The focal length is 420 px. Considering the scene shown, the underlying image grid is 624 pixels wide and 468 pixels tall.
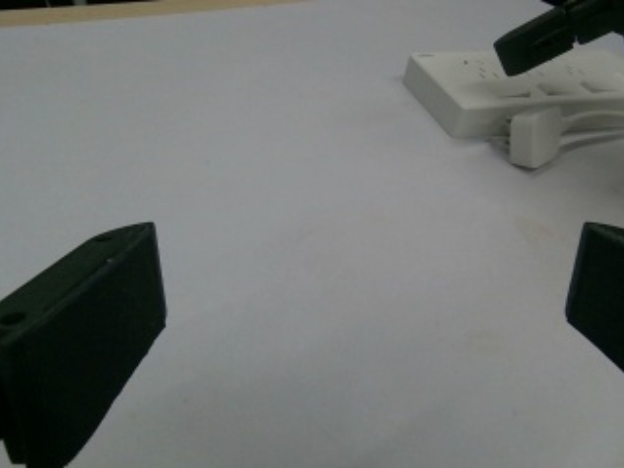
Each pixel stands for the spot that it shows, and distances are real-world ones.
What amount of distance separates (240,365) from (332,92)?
0.754ft

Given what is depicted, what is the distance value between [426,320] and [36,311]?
0.158m

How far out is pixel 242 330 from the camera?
0.585 feet

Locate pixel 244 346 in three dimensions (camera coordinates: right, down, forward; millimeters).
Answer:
(-27, 45, 173)

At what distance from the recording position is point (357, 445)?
0.150m

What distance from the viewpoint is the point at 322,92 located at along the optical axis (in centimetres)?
32.4

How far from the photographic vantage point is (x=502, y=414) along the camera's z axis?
161 mm

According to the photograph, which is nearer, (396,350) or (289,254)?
(396,350)

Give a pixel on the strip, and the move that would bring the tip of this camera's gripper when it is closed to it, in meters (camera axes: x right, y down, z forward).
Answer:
(548,92), offset (0.163, -0.115, 0.196)

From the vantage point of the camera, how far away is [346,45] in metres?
0.391

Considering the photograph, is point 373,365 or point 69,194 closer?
point 373,365

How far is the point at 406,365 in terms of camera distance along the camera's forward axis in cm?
17.3

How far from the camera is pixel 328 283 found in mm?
198

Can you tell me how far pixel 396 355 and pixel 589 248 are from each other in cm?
10.5

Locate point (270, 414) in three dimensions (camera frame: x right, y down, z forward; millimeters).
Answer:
(-15, 66, 155)

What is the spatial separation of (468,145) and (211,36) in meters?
0.242

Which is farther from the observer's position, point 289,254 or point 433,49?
point 433,49

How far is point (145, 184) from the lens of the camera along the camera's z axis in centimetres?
23.5
